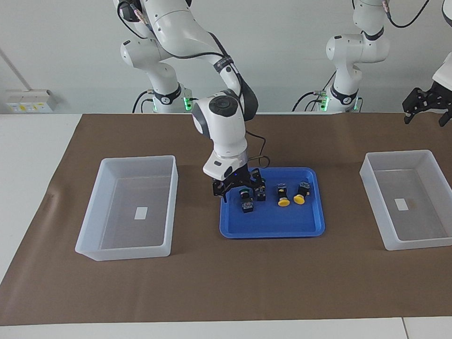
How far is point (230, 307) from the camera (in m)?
0.797
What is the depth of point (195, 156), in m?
1.104
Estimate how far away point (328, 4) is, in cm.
149.5
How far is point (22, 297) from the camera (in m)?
0.797
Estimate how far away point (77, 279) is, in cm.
82.9
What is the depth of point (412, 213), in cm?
97.9
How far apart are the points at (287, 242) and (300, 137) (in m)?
0.452
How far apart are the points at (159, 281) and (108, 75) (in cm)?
145.7
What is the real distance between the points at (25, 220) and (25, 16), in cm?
117.3
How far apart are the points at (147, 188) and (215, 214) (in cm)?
26.8
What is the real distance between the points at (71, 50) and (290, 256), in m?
1.674
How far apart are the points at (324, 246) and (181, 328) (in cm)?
46.8
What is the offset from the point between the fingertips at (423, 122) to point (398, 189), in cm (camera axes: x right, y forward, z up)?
6.4, 26.9, -19.3
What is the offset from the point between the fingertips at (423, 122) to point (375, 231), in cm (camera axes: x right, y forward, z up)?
-5.5, 17.9, -32.4
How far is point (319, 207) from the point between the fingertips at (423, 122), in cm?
39.4
